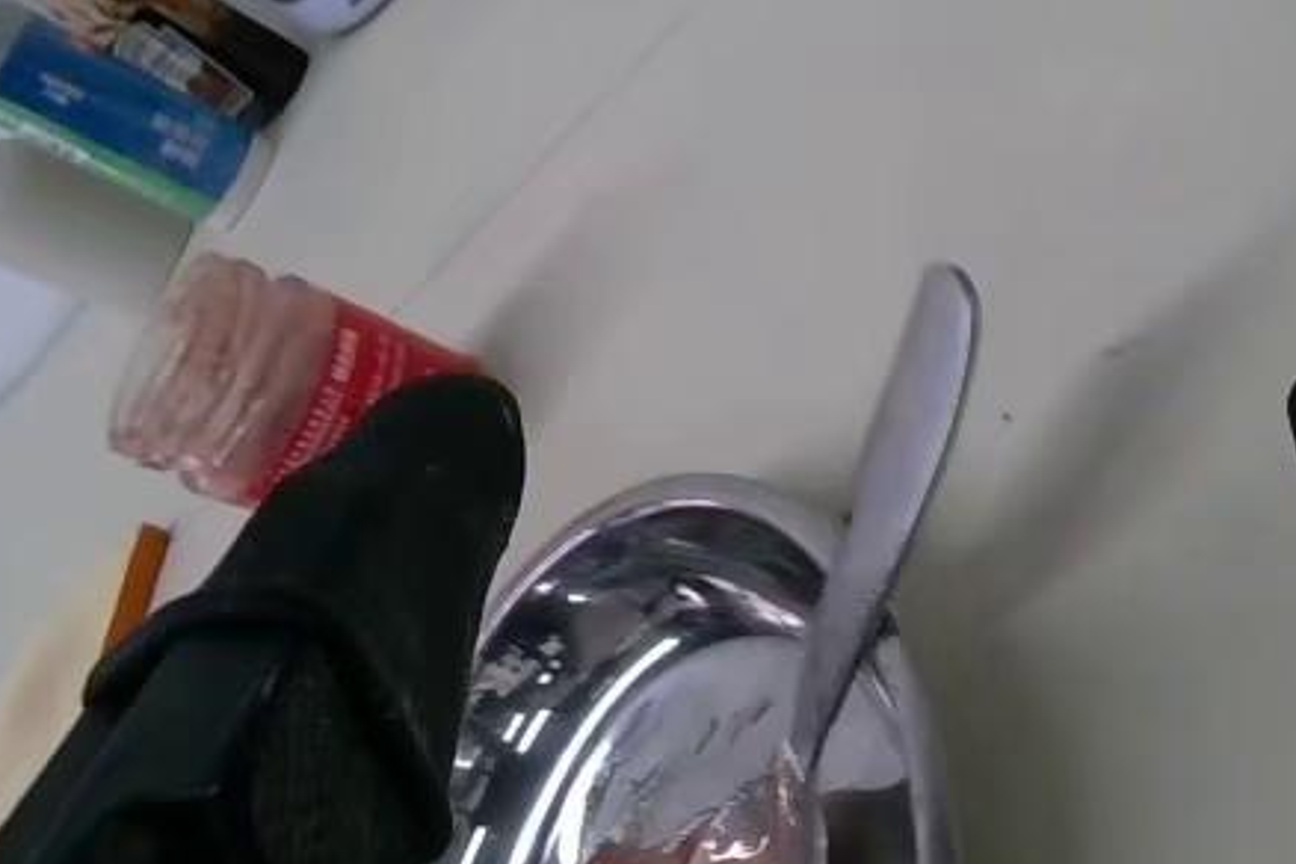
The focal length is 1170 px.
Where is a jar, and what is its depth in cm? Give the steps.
Position in the image: (255, 371)
Edge pixels: (239, 501), (334, 297)
Size in pixels = sqrt((334 - 239)**2 + (501 - 297)**2) = 225 px
Real size ~ 5.6 cm
Distance from the camera = focal length * real size / size in pixels = 1170 * 5.6 / 225 = 29.1 cm
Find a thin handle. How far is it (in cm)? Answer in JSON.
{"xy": [853, 622], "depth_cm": 15.7}
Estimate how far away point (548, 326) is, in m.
0.33
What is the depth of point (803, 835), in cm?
17.0
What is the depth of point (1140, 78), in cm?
20.2
